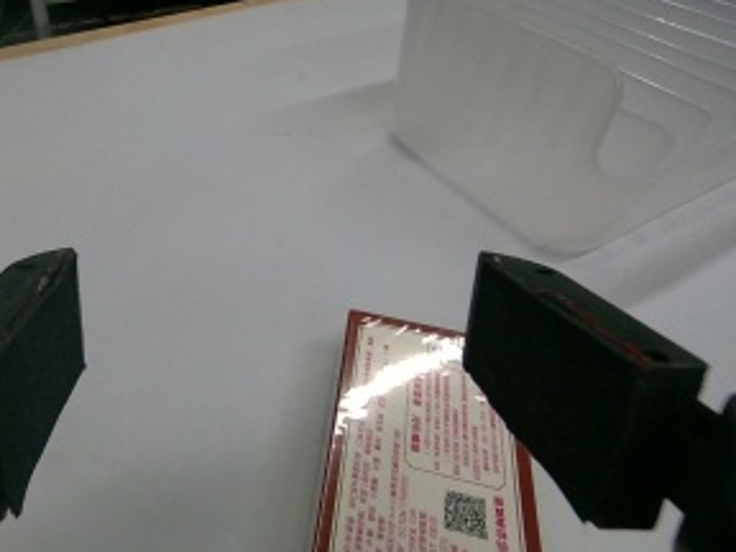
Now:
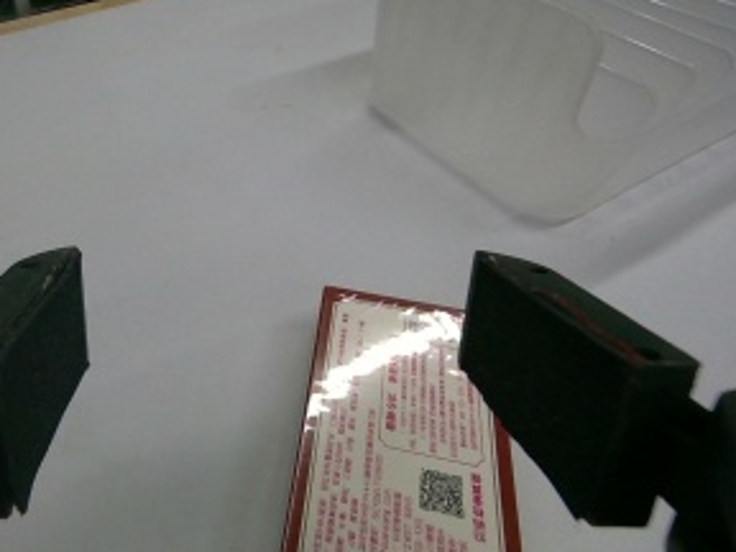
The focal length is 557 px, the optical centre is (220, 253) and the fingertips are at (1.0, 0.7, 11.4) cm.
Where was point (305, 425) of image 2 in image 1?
[332, 443]
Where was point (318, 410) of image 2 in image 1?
[344, 429]
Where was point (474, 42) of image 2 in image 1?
[497, 77]
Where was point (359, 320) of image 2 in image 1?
[383, 344]
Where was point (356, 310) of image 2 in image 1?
[380, 334]
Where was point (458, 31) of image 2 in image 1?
[482, 67]
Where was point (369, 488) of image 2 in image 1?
[395, 507]
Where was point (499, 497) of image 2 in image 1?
[521, 521]
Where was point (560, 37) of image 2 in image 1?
[583, 78]
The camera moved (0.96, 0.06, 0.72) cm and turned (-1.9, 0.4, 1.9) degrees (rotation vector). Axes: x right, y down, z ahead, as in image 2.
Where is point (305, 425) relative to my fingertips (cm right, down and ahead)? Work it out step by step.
In image 1: (332, 443)
Lens distortion: small
With the camera's turn undone = (332, 443) rotated by (1.9, -0.4, -1.9) degrees = (333, 419)
Parallax in x = 333 − 305 = 28 px
Pixels from centre = 333 − 220 = 113 px
Depth = (focal length × move right − pixels from centre × move ahead) / parallax = (557 × 0.96 − 113 × 0.72) / 28 = (534.72 − 81.36) / 28 = 453.36 / 28 = 16.2 cm
Right of the camera = (x − centre x) × depth / focal length = (305 − 220) × 16.2 / 557 = 2.5 cm
Down from the camera = (y − centre y) × depth / focal length = (425 − 253) × 16.2 / 557 = 5.0 cm
Offset = (right, down, depth) − fingertips = (2.5, 5.0, 16.2) − (1.0, 0.7, 11.4) = (1.5, 4.3, 4.8) cm
Would the fingertips close on that exact spot? no
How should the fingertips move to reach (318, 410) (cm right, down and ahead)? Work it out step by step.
In image 1: (344, 429)
Lens distortion: small
With the camera's turn undone = (344, 429) rotated by (1.9, -0.4, -1.9) degrees = (344, 405)
Parallax in x = 344 − 318 = 26 px
Pixels from centre = 344 − 220 = 124 px
Depth = (focal length × move right − pixels from centre × move ahead) / parallax = (557 × 0.96 − 124 × 0.72) / 26 = (534.72 − 89.28) / 26 = 445.44 / 26 = 17.1 cm
Right of the camera = (x − centre x) × depth / focal length = (318 − 220) × 17.1 / 557 = 3.0 cm
Down from the camera = (y − centre y) × depth / focal length = (410 − 253) × 17.1 / 557 = 4.8 cm
Offset = (right, down, depth) − fingertips = (3.0, 4.8, 17.1) − (1.0, 0.7, 11.4) = (2.0, 4.1, 5.7) cm
Would the fingertips close on that exact spot? no
